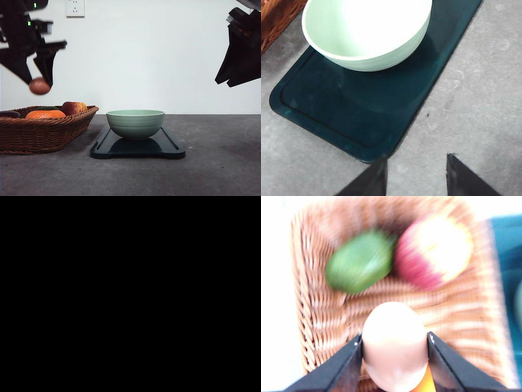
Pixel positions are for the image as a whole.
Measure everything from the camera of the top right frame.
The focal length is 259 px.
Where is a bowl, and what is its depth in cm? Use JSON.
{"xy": [367, 14], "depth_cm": 31.4}
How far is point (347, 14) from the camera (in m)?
0.305
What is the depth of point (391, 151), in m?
0.247
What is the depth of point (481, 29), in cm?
30.3
